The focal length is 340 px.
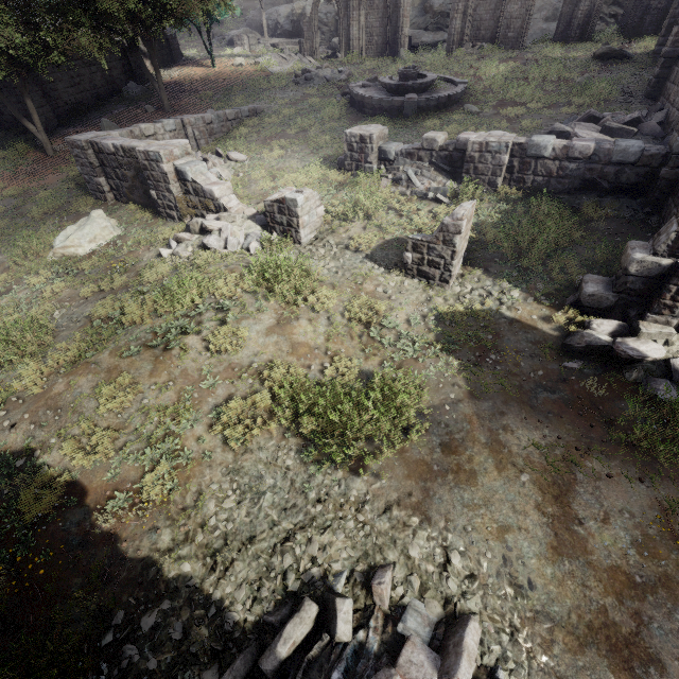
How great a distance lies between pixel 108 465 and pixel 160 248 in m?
7.33

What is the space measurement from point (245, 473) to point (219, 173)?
13.3 metres

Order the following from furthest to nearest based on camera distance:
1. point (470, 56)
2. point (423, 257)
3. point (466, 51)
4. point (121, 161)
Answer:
point (466, 51), point (470, 56), point (121, 161), point (423, 257)

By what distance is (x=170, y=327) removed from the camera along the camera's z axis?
770 centimetres

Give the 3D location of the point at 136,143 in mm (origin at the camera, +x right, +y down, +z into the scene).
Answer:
(-7261, -6995, 12133)

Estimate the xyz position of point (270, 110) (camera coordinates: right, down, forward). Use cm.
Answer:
(-421, -1385, 2056)

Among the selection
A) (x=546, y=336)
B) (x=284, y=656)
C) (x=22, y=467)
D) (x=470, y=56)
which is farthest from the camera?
(x=470, y=56)

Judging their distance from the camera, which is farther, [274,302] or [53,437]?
[274,302]

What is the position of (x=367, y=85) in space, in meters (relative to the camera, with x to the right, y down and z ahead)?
(1.66, -14.97, 20.00)

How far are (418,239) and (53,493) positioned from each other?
8888 millimetres

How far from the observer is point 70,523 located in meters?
5.39

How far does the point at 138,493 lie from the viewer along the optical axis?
225 inches

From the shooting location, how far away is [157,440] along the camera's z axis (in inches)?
248

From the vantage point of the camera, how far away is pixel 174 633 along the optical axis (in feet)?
15.4

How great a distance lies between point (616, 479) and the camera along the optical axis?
5.57 meters

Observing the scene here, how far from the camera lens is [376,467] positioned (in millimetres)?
6078

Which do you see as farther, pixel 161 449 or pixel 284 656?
pixel 161 449

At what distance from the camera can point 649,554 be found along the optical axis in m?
4.85

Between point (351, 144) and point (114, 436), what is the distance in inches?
485

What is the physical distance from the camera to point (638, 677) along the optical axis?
4.04 meters

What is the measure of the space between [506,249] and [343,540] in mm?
8275

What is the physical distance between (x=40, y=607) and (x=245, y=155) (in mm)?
16946
